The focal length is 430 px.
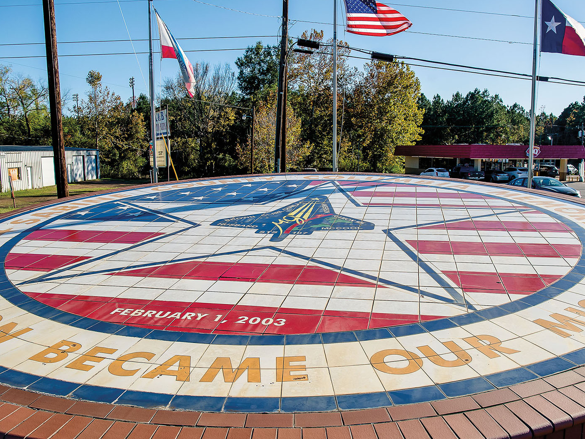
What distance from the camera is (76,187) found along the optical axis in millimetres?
34975

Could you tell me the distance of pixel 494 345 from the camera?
161 inches

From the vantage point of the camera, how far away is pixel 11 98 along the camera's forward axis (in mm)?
56737

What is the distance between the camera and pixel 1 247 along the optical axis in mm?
7900

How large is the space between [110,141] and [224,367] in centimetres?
5262

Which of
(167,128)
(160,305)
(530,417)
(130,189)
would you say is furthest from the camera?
(167,128)

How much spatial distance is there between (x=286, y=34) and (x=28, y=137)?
49938 mm

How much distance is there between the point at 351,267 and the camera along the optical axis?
6.39m

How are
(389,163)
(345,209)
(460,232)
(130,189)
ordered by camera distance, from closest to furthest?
(460,232) → (345,209) → (130,189) → (389,163)

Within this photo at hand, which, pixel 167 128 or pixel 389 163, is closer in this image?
pixel 167 128

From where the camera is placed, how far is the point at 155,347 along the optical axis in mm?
4360

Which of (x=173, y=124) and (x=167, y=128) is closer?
(x=167, y=128)

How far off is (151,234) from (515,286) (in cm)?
639

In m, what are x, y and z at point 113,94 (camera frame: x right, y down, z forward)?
(-21.66, -15.20, 52.83)

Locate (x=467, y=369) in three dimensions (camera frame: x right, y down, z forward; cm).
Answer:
(153, 131, 371)

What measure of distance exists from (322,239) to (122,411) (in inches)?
195

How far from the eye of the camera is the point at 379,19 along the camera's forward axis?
14486 mm

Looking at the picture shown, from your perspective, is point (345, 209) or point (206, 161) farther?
point (206, 161)

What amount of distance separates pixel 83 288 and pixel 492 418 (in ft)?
17.3

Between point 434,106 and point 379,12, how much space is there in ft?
208

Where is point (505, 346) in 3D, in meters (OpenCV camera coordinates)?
(2.04, 1.22, 4.05)

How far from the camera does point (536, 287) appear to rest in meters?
5.47

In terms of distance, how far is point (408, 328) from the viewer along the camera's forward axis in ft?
14.9
